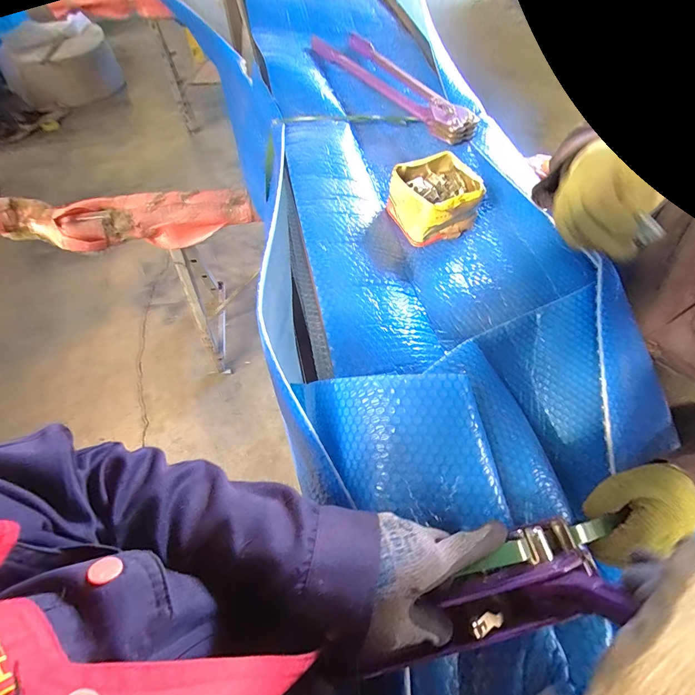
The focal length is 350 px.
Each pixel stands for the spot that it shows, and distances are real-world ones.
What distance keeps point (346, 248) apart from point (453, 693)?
486 mm

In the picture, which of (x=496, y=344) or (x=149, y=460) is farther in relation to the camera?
(x=496, y=344)

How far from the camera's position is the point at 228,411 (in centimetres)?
131.1

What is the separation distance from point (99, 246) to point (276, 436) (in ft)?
2.628

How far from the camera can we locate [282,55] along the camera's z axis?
0.743 m

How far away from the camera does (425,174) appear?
1.932 ft

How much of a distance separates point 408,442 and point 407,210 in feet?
1.214

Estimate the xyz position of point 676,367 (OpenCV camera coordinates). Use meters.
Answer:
(0.508, 0.031, 0.538)

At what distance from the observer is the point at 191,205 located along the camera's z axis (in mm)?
925

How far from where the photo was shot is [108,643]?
167 mm

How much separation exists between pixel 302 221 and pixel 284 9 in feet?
2.363

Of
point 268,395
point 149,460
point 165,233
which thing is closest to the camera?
point 149,460

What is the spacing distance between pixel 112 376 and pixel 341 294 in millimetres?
1259

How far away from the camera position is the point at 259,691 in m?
0.182

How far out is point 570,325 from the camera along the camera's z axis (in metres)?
0.505

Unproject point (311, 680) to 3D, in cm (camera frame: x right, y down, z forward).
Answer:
(-3.0, 27.4, 28.7)

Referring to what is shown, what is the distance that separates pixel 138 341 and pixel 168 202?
0.659 metres

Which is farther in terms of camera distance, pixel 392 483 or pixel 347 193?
pixel 347 193

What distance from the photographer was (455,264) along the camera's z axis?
1.821ft

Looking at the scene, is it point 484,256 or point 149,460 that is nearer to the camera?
point 149,460

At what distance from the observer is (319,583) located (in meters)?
0.235

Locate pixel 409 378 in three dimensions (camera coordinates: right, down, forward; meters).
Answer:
(0.066, 0.033, 0.370)

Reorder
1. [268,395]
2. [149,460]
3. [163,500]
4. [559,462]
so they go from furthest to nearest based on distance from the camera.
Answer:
[268,395]
[559,462]
[149,460]
[163,500]
